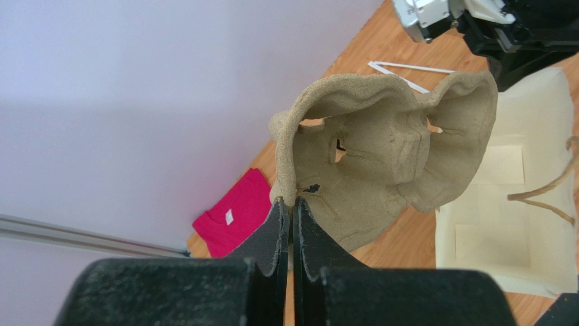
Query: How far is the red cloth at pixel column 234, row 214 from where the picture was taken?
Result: 32 inches.
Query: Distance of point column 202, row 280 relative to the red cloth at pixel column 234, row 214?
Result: They're about 32 inches apart.
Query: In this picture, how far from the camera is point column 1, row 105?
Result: 19 inches.
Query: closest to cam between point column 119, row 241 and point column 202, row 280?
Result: Point column 202, row 280, I think.
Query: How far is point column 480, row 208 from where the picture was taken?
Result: Somewhere near 21 inches.
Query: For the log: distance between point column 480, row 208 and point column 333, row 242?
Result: Looks like 22 inches.
